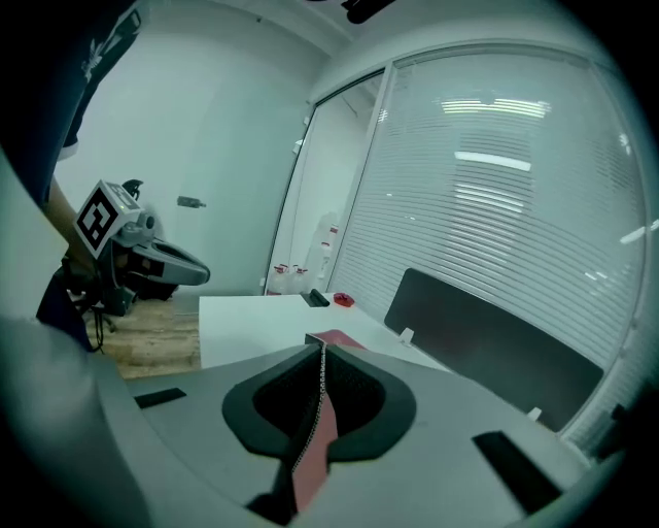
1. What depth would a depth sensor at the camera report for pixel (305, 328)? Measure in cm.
Around 45.5 centimeters
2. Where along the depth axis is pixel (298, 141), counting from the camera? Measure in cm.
Around 134.0 centimeters
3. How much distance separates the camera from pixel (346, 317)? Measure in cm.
Around 58.9 centimeters
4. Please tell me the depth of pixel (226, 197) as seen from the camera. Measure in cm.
Around 118.4 centimeters
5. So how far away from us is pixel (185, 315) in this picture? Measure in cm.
Around 114.5 centimeters
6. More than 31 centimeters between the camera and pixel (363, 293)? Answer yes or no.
Yes
